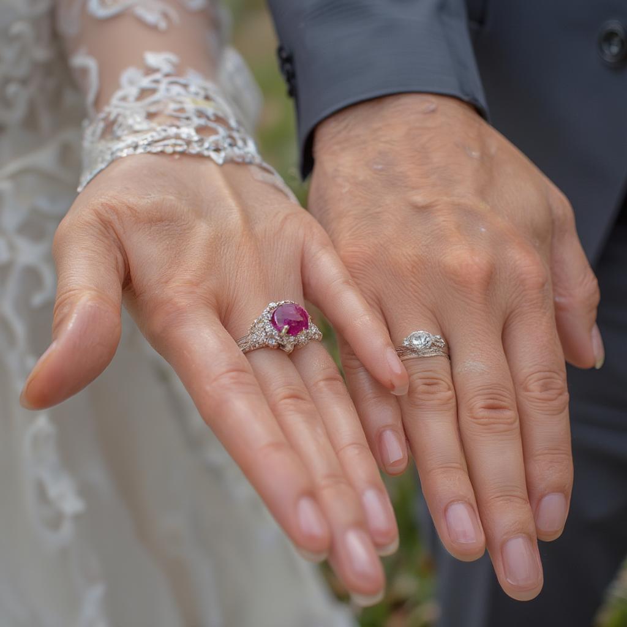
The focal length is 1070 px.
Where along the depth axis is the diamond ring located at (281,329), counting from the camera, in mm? 339 mm
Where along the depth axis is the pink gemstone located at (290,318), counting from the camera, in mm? 342 mm
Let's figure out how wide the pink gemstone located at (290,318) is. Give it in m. 0.012 m
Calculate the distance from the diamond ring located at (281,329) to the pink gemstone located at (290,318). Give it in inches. 0.2 in
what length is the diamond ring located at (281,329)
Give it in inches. 1.0 in
